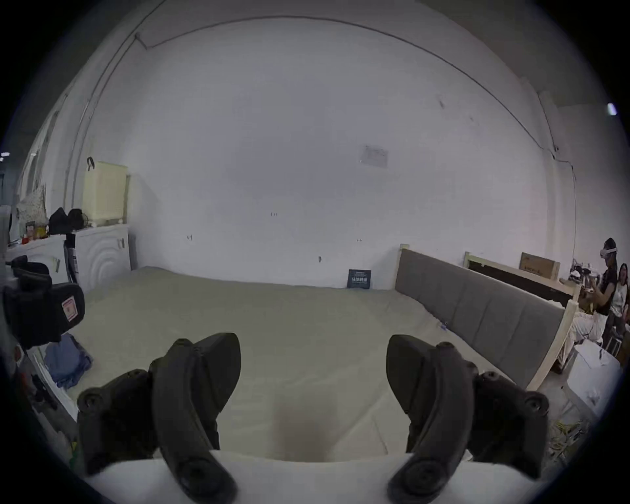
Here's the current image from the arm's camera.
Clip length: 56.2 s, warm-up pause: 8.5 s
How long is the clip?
The clip is 56.2 s long.
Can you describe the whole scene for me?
A wide fisheye view shows a large bed-like surface with a greenish-grey cover in front of a tall white wall. A padded grey headboard stands to the right with people beyond it, while white furniture and assorted items line the left. Two dark gripper parts reach in from the bottom of the view.
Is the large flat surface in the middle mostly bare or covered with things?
Mostly bare
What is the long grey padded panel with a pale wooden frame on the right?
It looks like the headboard of a bed.
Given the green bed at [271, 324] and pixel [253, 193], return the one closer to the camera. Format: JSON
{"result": "green bed at [271, 324]"}
